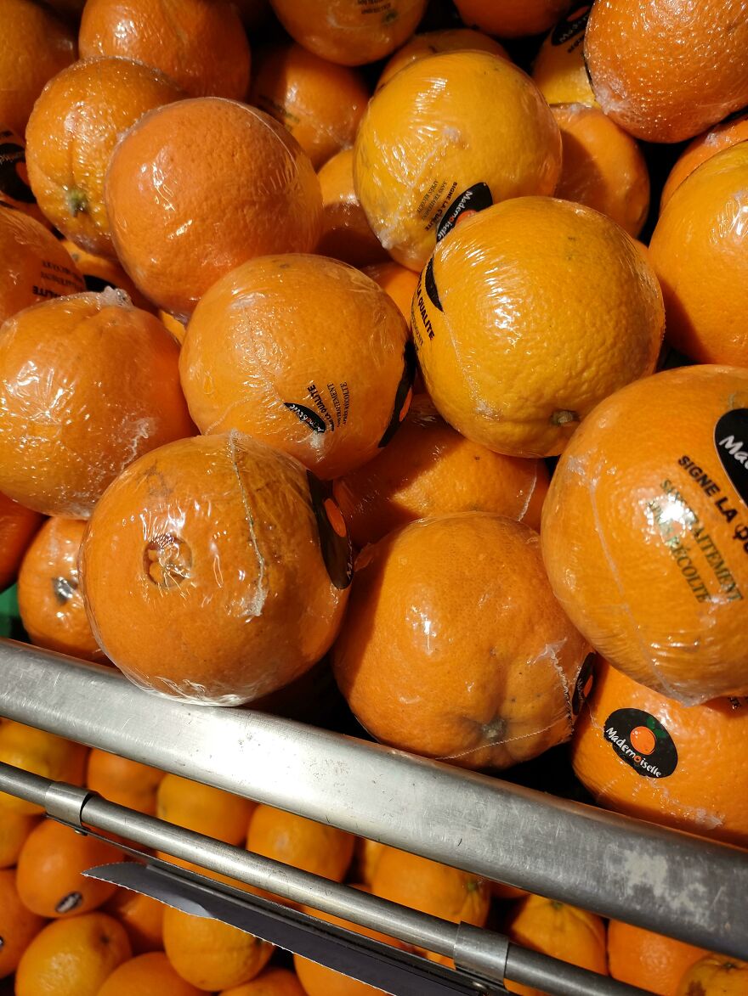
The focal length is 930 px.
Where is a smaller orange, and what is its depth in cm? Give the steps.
Position in the image: (62, 870)
Endpoints: (18, 861), (116, 886)
Size in the image = sqrt((116 - 18)^2 + (886 - 861)^2) = 101 px
Real size: about 6.8 cm
Depth = focal length * real size / size in the image = 930 * 6.8 / 101 = 62.6 cm
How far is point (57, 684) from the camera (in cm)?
41.3
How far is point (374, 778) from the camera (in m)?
0.370
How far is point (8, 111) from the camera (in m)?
0.617
